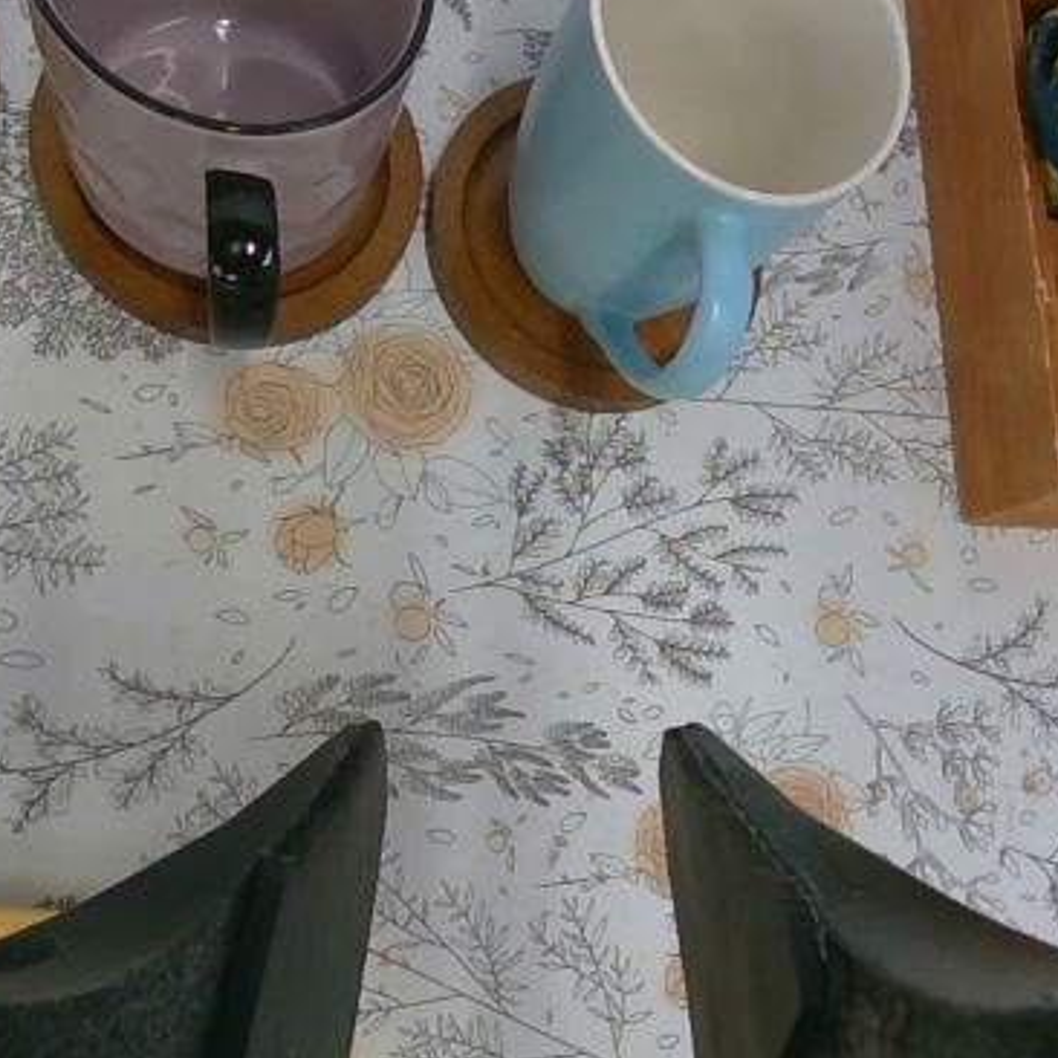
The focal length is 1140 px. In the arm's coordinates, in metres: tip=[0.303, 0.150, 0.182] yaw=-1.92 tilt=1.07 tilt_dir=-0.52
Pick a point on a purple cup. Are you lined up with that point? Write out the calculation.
Purple cup: pixel (232, 47)
Spot straight below the gripper: (351, 781)
Error right in the image: about -0.041 m
Error up in the image: about 0.206 m
Image right, in the arm's axes = (cos(yaw), sin(yaw)) = (cos(-1.92), sin(-1.92)) = (-0.342, -0.940)
Image up, in the arm's axes = (-sin(yaw), cos(yaw)) = (0.940, -0.342)
Move = error right * image right + error up * image up = -0.041 * (-0.342, -0.940) + 0.206 * (0.940, -0.342) = (0.208, -0.032) m
New position = tip + move = (0.303, 0.150) + (0.208, -0.032) = (0.511, 0.118) m
Distance to move = sqrt(0.208^2 + (-0.032)^2) = 0.210 m
Lined up (within 0.02 m)? 0.210 >= 0.02, so no
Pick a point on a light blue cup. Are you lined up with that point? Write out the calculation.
Light blue cup: pixel (721, 93)
Spot straight below the gripper: (351, 781)
Error right in the image: about 0.092 m
Error up in the image: about 0.190 m
Image right, in the arm's axes = (cos(yaw), sin(yaw)) = (cos(-1.92), sin(-1.92)) = (-0.342, -0.940)
Image up, in the arm's axes = (-sin(yaw), cos(yaw)) = (0.940, -0.342)
Move = error right * image right + error up * image up = 0.092 * (-0.342, -0.940) + 0.190 * (0.940, -0.342) = (0.147, -0.151) m
New position = tip + move = (0.303, 0.150) + (0.147, -0.151) = (0.450, -0.001) m
Distance to move = sqrt(0.147^2 + (-0.151)^2) = 0.211 m
Lined up (within 0.02 m)? 0.211 >= 0.02, so no
